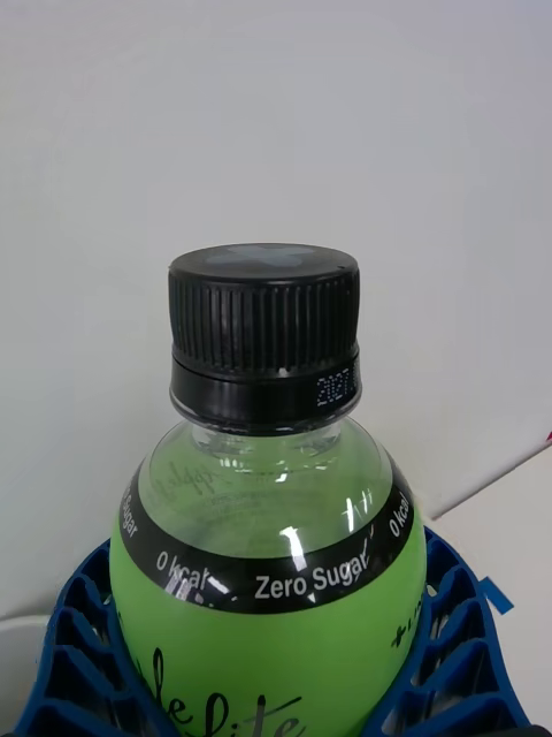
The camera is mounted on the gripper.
Operator: Is pixel (94, 316) or pixel (484, 295) the nearer one?
Robot: pixel (94, 316)
Operator: Which has the larger distance to the camera, pixel (31, 211) or pixel (449, 270)?
Robot: pixel (449, 270)
Operator: How far is pixel (444, 317) from me, looking through this camera, in inches? Just the number.
Robot: 13.9
Operator: Could you estimate how far pixel (17, 329) is from the camera, in inches? Just the number.
Robot: 8.3
Operator: Is pixel (446, 309) nearer than 30 inches to the camera or not? Answer yes or no.
Robot: yes
